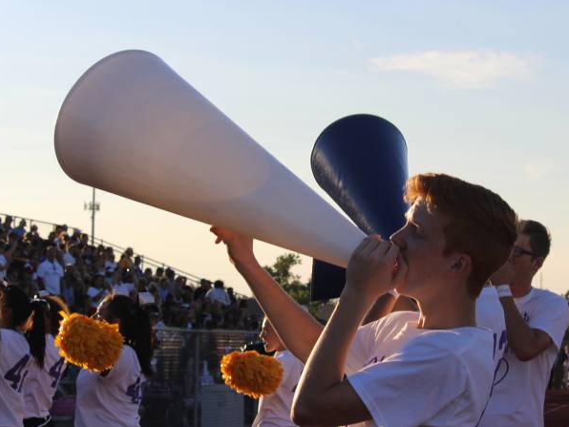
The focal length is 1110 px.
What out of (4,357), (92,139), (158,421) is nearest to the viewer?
(92,139)

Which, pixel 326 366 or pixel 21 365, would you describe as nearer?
pixel 326 366

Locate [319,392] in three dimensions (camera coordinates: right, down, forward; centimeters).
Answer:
(8, 39, 243)

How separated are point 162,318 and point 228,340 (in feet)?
10.4

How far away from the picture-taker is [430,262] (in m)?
2.56

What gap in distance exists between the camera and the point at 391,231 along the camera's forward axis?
321cm

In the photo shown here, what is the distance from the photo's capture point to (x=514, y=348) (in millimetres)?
4959

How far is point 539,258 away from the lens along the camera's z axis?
523 cm

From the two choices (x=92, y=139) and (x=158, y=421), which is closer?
(x=92, y=139)

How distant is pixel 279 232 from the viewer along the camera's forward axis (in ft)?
7.88

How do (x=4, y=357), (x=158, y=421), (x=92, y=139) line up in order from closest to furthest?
(x=92, y=139) < (x=4, y=357) < (x=158, y=421)

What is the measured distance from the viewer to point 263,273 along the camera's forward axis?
2.99 metres

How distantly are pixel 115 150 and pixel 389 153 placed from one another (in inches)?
61.6

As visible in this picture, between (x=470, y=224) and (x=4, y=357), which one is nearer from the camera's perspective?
(x=470, y=224)

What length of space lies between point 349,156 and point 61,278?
47.7 ft

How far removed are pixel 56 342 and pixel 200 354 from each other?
9.31 m

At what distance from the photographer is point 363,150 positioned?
363cm

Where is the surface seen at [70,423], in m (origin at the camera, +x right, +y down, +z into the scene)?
(-2.52, 2.47, 13.03)

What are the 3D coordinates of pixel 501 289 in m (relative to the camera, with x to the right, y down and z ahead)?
(0.96, 0.34, 4.91)

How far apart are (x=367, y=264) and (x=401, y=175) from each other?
123cm

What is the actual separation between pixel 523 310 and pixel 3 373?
338cm

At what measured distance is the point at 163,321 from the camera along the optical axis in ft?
65.4

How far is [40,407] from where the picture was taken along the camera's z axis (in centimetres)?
843
